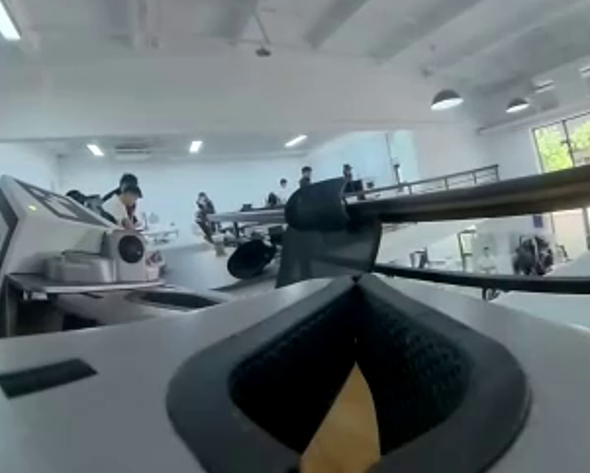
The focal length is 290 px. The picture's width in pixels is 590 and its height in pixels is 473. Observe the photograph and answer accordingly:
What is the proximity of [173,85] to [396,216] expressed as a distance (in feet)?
12.266

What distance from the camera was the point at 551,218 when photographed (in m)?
4.594

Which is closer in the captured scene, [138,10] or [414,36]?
[138,10]

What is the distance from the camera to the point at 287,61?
3.823 m

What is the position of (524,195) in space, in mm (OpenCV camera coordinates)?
(440, -52, 472)

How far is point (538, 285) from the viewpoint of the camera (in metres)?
0.510

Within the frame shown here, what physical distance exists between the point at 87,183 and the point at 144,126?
5.470 ft

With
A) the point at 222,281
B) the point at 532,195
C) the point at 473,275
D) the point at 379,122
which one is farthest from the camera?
the point at 379,122

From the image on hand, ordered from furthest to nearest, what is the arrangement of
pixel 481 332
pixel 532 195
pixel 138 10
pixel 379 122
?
pixel 379 122 → pixel 138 10 → pixel 532 195 → pixel 481 332

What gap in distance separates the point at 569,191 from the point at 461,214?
0.839 ft

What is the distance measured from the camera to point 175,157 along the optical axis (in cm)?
447.1

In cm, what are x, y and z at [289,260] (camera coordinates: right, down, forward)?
(-2.2, 8.7, 115.2)

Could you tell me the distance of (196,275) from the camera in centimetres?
149.1

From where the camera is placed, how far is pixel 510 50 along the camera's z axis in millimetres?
3408

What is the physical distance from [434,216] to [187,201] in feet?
14.567

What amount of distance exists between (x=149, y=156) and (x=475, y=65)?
5782mm

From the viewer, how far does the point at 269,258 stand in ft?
4.891

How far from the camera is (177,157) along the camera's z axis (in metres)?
4.477

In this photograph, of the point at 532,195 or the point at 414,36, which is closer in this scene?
the point at 532,195

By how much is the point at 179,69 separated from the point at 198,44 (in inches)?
17.71

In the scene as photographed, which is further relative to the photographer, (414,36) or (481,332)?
(414,36)

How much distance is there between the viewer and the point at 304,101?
4006 millimetres

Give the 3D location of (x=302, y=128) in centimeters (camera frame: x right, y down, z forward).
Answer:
(7.9, -151.6, 406.9)
